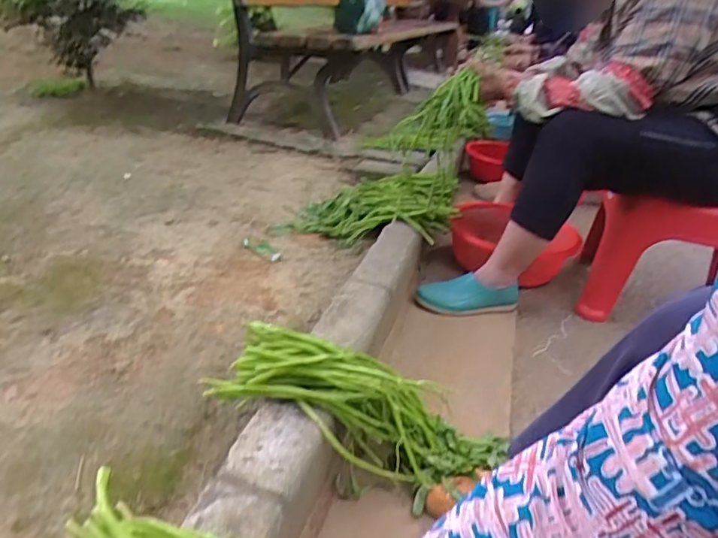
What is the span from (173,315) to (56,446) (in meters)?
0.367

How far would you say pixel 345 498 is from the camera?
763mm

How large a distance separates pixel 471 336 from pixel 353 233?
0.411 m

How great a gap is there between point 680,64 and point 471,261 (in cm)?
68.6

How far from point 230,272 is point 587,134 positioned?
0.809m

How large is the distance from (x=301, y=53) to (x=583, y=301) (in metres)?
1.460

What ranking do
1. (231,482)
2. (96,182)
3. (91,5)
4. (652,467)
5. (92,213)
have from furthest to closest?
(91,5)
(96,182)
(92,213)
(231,482)
(652,467)

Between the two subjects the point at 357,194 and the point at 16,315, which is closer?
the point at 16,315

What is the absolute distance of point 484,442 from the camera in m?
0.883

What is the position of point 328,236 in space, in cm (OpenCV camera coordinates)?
(-8.1, -8.6, 144.0)

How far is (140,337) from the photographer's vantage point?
92.8cm

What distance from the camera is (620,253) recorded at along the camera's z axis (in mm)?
1265

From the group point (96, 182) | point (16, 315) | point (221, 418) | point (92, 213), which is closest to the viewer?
point (221, 418)

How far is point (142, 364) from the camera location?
0.866 metres

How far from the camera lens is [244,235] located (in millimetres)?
1421

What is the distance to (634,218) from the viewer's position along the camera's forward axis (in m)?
1.242

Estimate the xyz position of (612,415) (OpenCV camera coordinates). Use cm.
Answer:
(10.1, 5.8, 21.9)

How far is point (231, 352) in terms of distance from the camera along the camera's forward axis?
3.033 feet

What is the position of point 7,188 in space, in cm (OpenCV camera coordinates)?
(-95.9, -22.1, 149.6)

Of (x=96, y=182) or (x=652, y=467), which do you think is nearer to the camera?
(x=652, y=467)

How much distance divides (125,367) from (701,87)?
1233 mm

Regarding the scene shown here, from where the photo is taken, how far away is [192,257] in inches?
48.90

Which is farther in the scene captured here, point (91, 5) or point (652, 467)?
point (91, 5)
